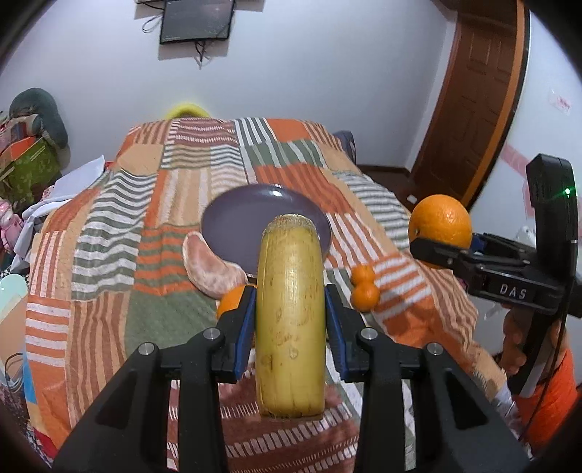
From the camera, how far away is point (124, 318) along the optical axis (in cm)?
17.6

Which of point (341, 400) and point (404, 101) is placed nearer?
point (341, 400)

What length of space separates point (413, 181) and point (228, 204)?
224.5 cm

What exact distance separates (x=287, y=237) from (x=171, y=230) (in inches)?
9.71

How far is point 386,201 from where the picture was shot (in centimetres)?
47.7

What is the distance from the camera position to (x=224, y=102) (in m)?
1.17

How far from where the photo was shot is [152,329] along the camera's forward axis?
18.6cm

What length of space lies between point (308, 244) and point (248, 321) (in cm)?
5.1

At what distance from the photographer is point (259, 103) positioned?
1.25m

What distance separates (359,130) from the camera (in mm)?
1639

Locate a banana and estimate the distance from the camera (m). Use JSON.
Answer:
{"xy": [290, 313], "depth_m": 0.094}

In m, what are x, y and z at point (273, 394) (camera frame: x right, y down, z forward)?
(-0.008, 0.067, 0.077)

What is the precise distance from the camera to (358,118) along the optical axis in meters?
1.55

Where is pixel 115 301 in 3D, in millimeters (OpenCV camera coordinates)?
(-199, 75, 186)

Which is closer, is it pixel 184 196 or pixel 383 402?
pixel 383 402

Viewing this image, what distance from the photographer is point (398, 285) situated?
0.997 feet

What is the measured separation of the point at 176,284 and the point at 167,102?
1.30m

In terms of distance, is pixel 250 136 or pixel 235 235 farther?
pixel 250 136

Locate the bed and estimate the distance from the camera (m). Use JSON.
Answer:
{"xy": [175, 320], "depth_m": 0.205}
